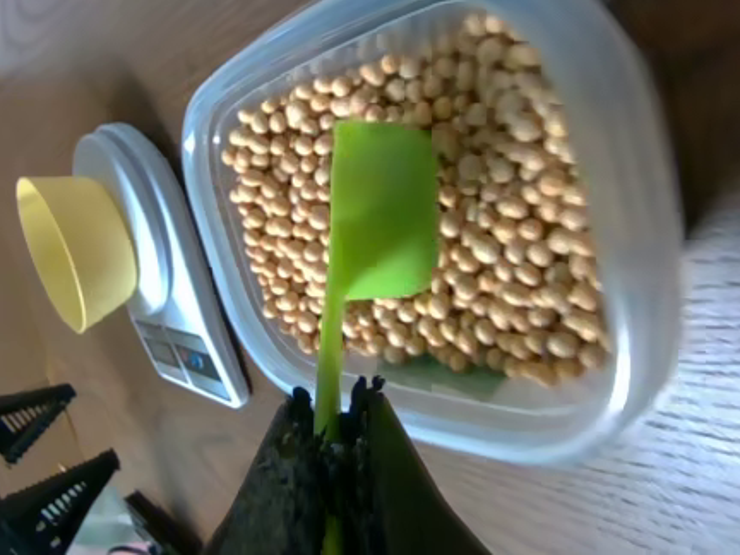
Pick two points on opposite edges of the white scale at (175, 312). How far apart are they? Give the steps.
Real size ≈ 22.0 cm
Edges: (105, 126), (214, 400)
Size in the image = √((214 − 105)² + (400 − 126)²) = 295 px
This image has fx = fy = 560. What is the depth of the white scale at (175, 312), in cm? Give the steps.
Depth = focal length × real size / size in the image = 560 × 22.0 / 295 = 41.8 cm
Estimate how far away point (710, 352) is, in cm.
15.9
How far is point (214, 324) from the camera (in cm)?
38.8
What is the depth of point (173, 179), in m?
0.382
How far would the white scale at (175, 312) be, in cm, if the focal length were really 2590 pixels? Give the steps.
Depth = focal length × real size / size in the image = 2590 × 22.0 / 295 = 193.2 cm
